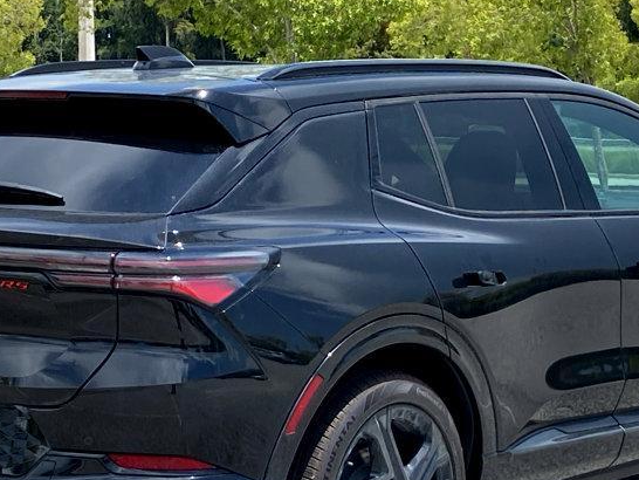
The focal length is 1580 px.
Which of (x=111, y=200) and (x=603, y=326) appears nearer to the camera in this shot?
(x=111, y=200)

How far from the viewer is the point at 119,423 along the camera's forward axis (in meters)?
4.12

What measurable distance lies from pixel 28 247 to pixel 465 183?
1590mm

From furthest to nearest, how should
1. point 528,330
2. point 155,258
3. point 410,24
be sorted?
point 410,24 → point 528,330 → point 155,258

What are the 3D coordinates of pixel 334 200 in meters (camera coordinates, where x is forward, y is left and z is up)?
(4.67, -0.04, 0.12)

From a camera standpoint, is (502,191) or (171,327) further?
(502,191)

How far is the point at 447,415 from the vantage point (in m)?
4.80

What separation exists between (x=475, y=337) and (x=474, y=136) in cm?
78

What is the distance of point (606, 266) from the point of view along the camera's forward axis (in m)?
5.46

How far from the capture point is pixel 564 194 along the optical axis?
18.1 ft

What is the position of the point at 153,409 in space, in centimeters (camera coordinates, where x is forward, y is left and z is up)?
(410, 43, -44)

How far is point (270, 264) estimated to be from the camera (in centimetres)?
426

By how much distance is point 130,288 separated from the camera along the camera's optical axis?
407 centimetres

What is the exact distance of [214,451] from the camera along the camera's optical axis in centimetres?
417

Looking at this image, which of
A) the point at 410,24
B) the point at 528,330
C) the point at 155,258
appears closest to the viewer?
the point at 155,258

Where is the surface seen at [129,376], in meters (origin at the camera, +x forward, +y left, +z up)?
(4.10, 0.50, -0.36)

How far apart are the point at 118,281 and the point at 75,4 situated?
2596cm

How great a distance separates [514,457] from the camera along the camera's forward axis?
5.09 metres

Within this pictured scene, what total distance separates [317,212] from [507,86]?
4.22 feet

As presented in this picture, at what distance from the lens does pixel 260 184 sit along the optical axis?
448 cm

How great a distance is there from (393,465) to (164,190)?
1068mm

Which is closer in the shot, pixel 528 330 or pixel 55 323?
pixel 55 323

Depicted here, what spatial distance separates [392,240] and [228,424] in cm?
85
